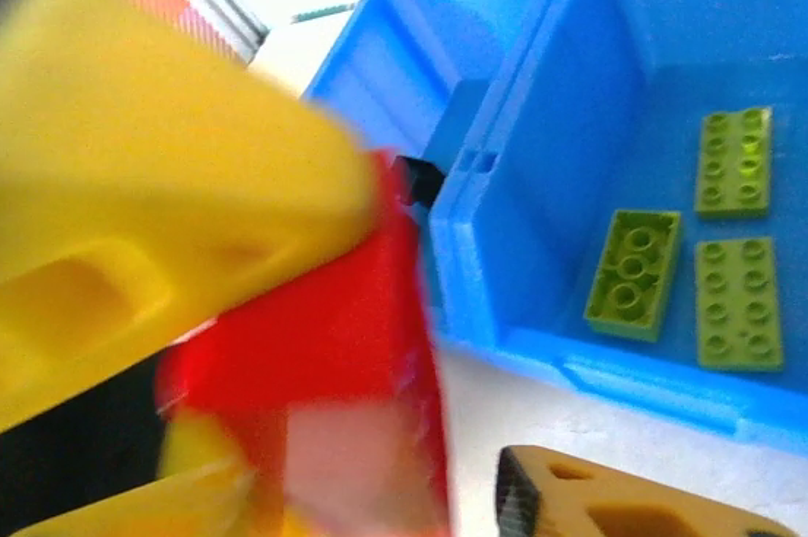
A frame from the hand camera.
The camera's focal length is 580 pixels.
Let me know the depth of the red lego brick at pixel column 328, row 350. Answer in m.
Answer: 0.053 m
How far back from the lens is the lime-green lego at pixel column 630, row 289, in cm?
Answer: 27.9 cm
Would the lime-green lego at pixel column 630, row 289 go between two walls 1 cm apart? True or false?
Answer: False
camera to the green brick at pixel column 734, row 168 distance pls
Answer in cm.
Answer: 29.1 cm
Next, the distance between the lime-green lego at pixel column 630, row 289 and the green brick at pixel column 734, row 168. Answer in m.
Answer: 0.086 m
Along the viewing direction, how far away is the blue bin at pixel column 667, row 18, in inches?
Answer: 12.9 in
